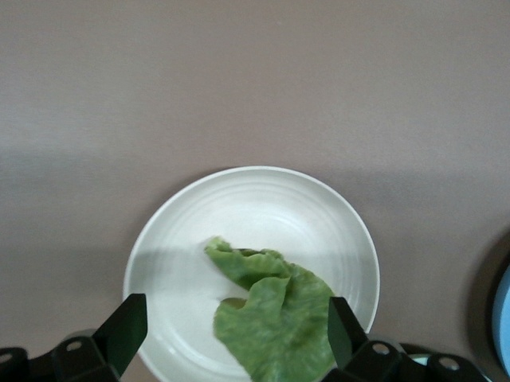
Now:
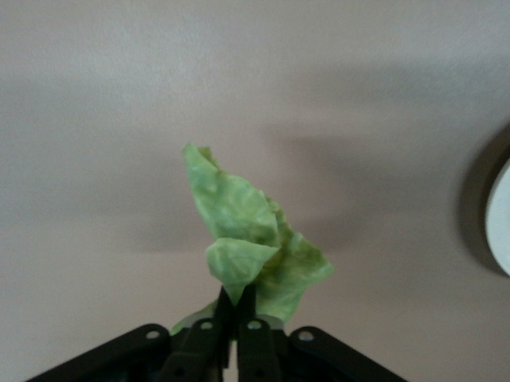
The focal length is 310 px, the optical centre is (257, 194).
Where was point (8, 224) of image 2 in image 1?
out of view
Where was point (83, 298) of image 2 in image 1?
out of view
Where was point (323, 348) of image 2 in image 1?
on the gripper
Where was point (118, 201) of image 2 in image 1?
out of view
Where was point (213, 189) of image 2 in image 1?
moved
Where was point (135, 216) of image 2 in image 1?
out of view
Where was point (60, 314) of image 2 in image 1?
out of view
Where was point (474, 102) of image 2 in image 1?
[115, 170]
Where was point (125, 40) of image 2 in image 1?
out of view
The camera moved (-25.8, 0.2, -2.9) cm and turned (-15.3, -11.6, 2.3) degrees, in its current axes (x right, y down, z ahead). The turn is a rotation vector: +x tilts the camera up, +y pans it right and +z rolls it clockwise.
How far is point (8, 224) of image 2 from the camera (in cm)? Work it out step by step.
Match in image 1: out of view, so can't triangulate
Estimated depth ≈ 35.0 cm
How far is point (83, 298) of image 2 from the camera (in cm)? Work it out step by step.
Match in image 1: out of view, so can't triangulate
Estimated depth ≈ 38.1 cm
